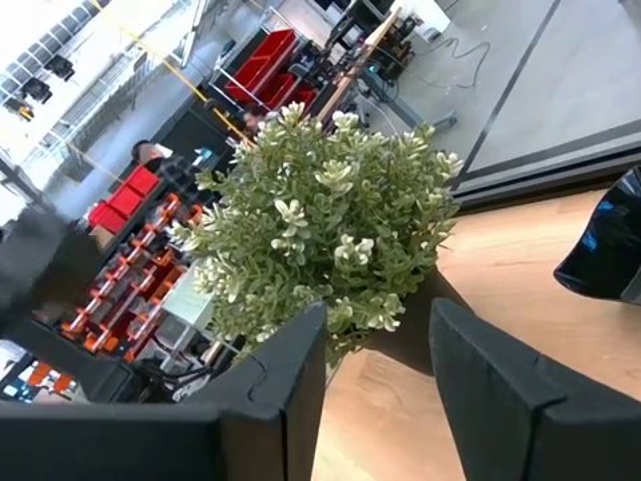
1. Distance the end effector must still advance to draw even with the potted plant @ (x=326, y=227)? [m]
0.14 meters
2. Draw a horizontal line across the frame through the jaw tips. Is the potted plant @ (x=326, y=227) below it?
no
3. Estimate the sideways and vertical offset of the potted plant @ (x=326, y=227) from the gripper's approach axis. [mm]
14 millimeters left, 23 millimeters down
